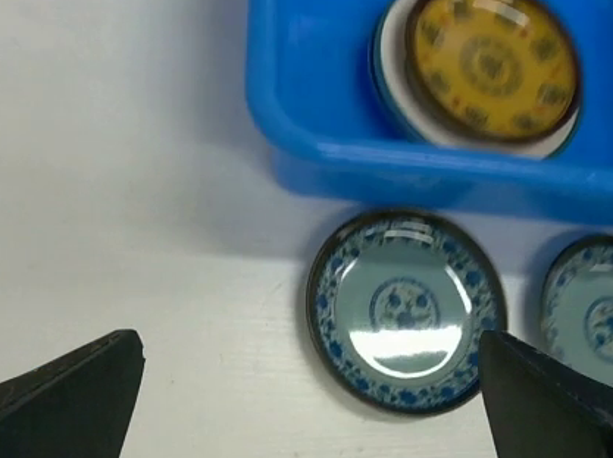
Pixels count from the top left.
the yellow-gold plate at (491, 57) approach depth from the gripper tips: 0.347m
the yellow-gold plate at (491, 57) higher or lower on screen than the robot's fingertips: higher
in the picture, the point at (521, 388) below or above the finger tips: below
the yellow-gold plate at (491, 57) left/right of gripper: right
